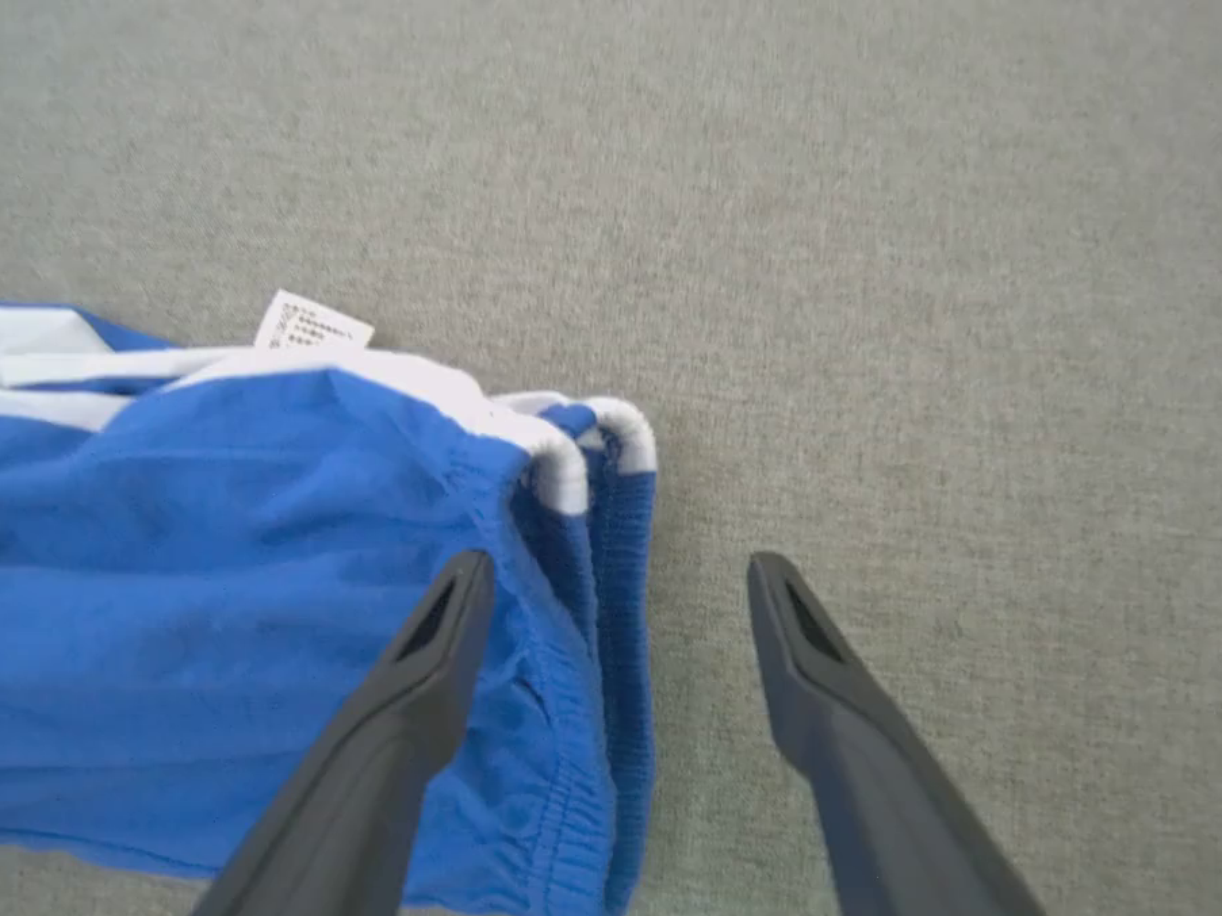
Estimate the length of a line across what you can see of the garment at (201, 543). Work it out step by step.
Physical span ≈ 12.2 cm
Edges: (163, 872), (224, 348)
Span in pixels = √((224 - 163)² + (872 - 348)²) = 528 px
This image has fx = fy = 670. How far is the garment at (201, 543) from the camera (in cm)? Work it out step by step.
Depth = focal length × physical span / span in pixels = 670 × 12.2 / 528 = 15.5 cm
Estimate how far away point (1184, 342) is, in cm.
18.8
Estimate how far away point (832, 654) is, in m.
0.087
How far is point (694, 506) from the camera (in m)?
0.172
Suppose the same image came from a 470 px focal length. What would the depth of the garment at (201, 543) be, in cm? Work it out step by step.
Depth = focal length × physical span / span in pixels = 470 × 12.2 / 528 = 10.9 cm
